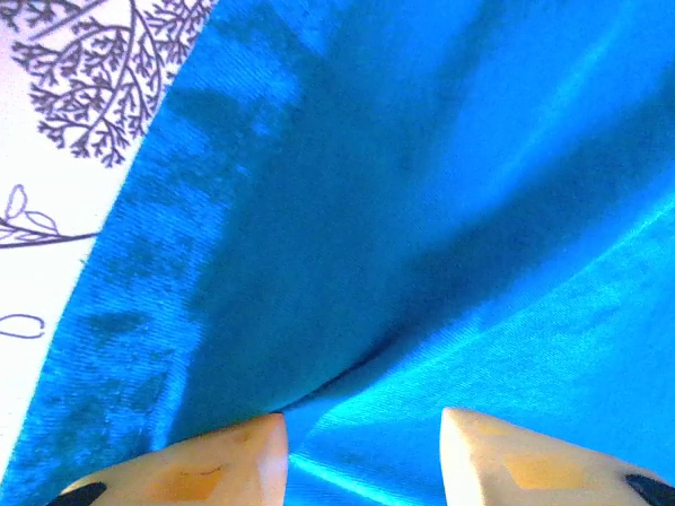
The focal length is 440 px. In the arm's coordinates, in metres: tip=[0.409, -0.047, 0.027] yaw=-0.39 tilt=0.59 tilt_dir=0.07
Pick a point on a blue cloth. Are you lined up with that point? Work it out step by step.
Blue cloth: pixel (394, 211)
Spot straight below the gripper: (340, 412)
Error right in the picture ~ 0.012 m
Error up in the picture ~ 0.046 m
Picture right, in the arm's axes = (cos(yaw), sin(yaw)) = (cos(-0.39), sin(-0.39)) = (0.925, -0.380)
Picture up, in the arm's axes = (-sin(yaw), cos(yaw)) = (0.380, 0.925)
Move = error right * picture right + error up * picture up = 0.012 * (0.925, -0.380) + 0.046 * (0.380, 0.925) = (0.029, 0.038) m
Target = tip + move = (0.409, -0.047) + (0.029, 0.038) = (0.438, -0.009) m
Distance to move = sqrt(0.029**2 + 0.038**2) = 0.048 m
Lined up (within 0.02 m)? 0.048 >= 0.02, so no
